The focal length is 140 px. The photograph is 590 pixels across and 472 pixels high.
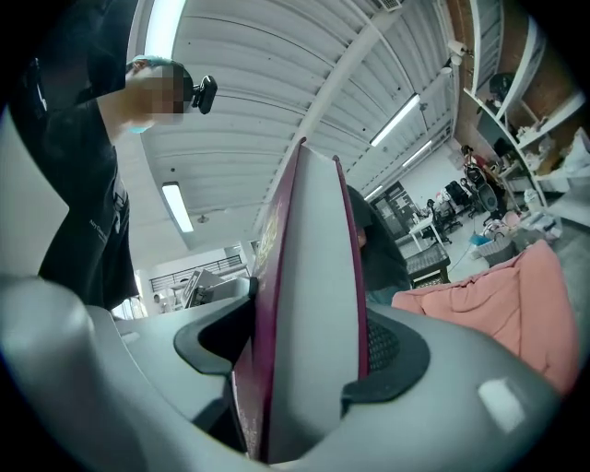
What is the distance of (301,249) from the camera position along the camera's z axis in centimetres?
9.1

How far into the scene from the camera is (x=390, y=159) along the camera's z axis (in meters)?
3.71

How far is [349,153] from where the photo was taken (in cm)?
277.5

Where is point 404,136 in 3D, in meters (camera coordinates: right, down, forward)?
(2.935, -2.629, 2.800)

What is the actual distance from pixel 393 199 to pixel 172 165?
6534 mm

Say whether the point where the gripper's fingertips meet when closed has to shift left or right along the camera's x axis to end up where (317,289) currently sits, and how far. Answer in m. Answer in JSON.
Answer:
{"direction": "right", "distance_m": 0.019}

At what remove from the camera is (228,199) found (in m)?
2.49

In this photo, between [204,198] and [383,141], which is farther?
[383,141]

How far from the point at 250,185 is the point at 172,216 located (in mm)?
1438

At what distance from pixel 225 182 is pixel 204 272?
2349 millimetres

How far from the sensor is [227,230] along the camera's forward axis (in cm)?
343.9

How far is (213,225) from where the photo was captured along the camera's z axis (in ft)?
9.68

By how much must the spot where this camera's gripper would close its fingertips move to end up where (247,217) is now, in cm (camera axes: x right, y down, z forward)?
(-123.8, -45.5, 330.0)

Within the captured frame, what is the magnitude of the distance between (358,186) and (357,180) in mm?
587

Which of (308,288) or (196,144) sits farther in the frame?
(196,144)

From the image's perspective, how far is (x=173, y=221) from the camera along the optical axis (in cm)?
194.0

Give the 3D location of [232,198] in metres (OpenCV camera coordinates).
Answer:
(-1.241, -0.667, 2.532)

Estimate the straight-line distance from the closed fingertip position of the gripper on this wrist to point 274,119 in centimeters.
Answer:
204.2

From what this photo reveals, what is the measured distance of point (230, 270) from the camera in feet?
9.93

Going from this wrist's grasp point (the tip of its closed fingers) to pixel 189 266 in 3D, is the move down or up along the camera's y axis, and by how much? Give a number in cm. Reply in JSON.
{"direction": "down", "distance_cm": 99.2}

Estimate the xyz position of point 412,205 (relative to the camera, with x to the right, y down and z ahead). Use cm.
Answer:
(441.9, -106.5, 439.2)

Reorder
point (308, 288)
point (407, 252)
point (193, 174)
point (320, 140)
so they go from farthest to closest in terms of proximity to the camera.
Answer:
point (407, 252)
point (320, 140)
point (193, 174)
point (308, 288)

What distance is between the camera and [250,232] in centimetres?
421.0

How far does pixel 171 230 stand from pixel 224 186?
137.3 centimetres

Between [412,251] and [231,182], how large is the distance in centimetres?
565.4

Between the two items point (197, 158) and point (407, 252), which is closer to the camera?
point (197, 158)

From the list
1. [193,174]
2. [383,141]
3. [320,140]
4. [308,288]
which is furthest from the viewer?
[383,141]
